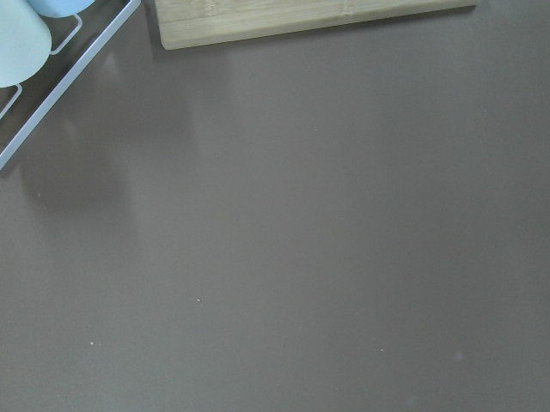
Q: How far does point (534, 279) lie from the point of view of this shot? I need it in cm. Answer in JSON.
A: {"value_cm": 41}
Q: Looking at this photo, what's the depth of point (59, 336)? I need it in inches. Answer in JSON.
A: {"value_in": 15}
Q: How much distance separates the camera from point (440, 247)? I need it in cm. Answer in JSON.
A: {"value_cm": 41}
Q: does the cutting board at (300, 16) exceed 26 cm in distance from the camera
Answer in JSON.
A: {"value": true}
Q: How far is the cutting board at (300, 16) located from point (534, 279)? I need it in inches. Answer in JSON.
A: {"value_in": 14}
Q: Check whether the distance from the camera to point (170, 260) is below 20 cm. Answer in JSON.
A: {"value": false}
